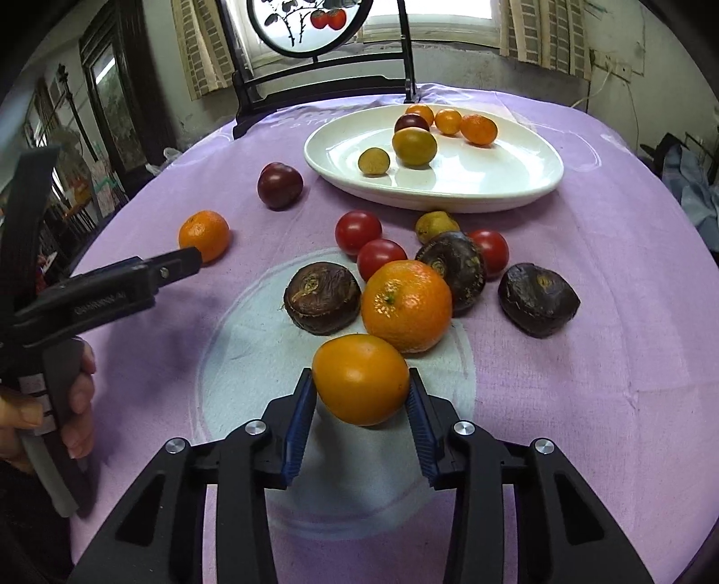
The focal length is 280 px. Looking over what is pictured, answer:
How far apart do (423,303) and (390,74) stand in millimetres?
1129

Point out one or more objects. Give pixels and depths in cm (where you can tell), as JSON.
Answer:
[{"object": "smooth orange fruit", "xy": [361, 378], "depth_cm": 9.7}, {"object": "purple tablecloth", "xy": [607, 382]}, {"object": "mandarin", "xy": [407, 306], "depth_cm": 11.5}, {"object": "brown wrinkled fruit", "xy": [322, 298], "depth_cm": 14.1}, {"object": "white plate", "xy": [494, 180], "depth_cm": 21.0}, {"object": "small yellowish fruit", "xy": [434, 226]}]

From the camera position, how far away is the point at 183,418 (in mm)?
127

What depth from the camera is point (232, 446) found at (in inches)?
2.54

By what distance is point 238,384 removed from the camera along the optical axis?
0.452 feet

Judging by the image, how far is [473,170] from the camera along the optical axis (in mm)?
223

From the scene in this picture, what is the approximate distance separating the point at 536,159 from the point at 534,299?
0.202 m

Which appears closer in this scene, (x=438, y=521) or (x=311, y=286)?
(x=438, y=521)

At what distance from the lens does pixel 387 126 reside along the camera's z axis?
0.972 ft

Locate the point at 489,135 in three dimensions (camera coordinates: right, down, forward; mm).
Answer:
(141, -187, 238)

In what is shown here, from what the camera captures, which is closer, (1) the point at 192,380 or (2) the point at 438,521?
(2) the point at 438,521

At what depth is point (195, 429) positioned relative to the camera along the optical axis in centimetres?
12.3

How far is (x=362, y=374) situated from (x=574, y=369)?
0.114 meters

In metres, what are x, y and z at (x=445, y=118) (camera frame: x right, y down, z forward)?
(0.101, -0.224, 0.265)

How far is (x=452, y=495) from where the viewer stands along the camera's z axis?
0.093 metres

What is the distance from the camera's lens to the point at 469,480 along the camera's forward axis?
5.5 centimetres

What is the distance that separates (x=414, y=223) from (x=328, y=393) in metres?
0.141

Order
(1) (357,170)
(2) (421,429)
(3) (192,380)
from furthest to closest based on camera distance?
1. (1) (357,170)
2. (3) (192,380)
3. (2) (421,429)
